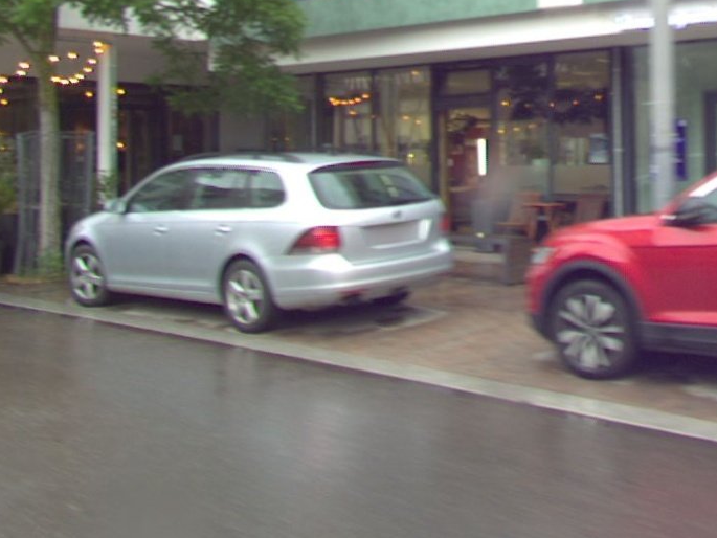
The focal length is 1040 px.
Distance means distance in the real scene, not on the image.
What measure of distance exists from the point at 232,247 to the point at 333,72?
9.45m

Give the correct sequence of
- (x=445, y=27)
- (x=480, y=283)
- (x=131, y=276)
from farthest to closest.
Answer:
(x=445, y=27) → (x=480, y=283) → (x=131, y=276)

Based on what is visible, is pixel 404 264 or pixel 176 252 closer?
pixel 404 264

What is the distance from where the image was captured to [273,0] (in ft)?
41.3

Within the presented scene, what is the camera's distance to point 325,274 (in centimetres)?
864

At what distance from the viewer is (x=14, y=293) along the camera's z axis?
13.3m

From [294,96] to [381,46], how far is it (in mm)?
2479

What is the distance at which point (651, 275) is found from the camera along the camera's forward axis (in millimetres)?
6380

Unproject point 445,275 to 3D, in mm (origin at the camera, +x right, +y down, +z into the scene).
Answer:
(769, 63, 9345)

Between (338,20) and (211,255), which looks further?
(338,20)

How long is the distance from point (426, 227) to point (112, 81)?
46.8 feet

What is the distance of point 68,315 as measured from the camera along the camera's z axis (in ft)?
45.1

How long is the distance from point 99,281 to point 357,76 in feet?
30.4

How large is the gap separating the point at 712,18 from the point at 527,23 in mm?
2871

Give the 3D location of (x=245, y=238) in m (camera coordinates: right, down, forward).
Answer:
(-0.90, -0.27, 9.21)

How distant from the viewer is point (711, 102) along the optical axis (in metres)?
15.1

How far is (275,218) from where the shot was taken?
9.06 m

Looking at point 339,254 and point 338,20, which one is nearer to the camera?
point 339,254

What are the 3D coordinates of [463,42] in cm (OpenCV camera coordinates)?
(142, -306, 1450)

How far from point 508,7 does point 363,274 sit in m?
6.17

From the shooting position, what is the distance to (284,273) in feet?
29.0

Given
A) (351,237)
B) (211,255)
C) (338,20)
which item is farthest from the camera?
(338,20)

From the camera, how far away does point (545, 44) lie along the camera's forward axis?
13.7 metres
